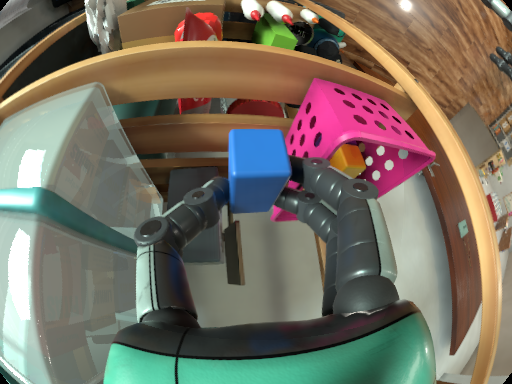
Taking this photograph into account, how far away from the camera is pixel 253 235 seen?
516 millimetres

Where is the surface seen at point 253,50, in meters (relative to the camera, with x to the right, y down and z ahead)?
(-0.002, -0.107, 0.115)

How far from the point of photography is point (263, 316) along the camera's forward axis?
1.391ft

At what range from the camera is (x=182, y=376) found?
0.019 m

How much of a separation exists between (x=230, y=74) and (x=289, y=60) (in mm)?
50

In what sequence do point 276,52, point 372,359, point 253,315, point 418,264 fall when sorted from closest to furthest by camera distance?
point 372,359, point 276,52, point 253,315, point 418,264

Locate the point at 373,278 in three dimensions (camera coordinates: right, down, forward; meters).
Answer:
(0.030, 0.022, 0.038)

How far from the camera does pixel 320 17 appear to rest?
54.5 centimetres

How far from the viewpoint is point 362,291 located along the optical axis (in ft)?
0.117

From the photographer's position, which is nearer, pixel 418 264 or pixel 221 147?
pixel 221 147

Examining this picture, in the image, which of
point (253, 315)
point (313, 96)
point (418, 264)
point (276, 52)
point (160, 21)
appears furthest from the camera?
point (418, 264)

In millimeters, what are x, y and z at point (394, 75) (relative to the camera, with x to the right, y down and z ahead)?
(182, -153, 167)

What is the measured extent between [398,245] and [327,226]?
76.3cm

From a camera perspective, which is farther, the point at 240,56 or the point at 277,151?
the point at 240,56

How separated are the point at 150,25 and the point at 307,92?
12.67 inches

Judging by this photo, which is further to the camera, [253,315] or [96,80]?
[253,315]

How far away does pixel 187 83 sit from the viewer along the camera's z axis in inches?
5.30

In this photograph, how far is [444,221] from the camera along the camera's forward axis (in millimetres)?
586

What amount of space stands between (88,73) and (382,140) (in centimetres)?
23.3

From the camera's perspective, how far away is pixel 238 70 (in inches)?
5.16

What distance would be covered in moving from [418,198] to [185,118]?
3.577ft

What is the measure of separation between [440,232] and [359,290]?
122.1 cm

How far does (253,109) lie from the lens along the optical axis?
34.1cm
